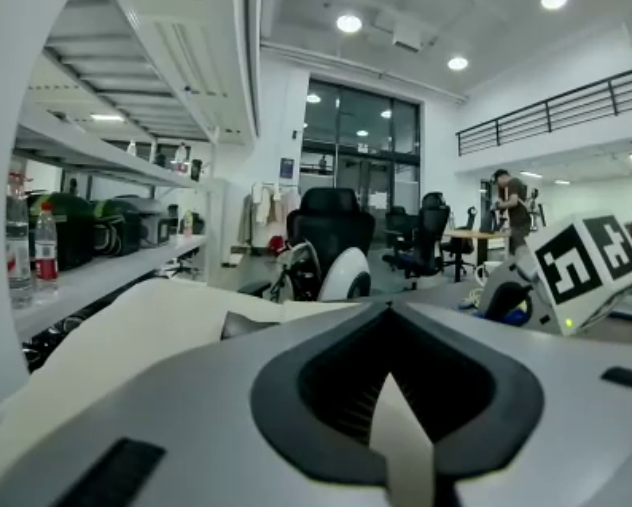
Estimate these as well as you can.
Given the surface at (252,118) and the surface at (387,152), return the one closer to the camera. Answer in JSON. Answer: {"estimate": "surface at (252,118)"}
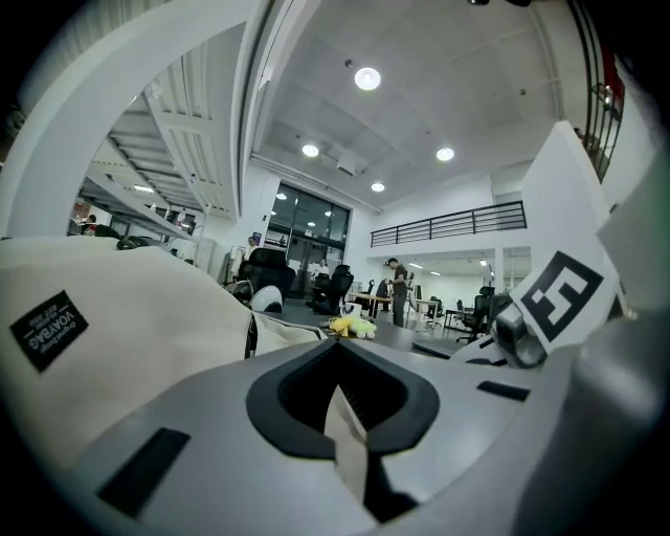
Given the surface at (451,289) and the surface at (206,188), return the one closer to the camera. Answer in JSON. Answer: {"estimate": "surface at (206,188)"}
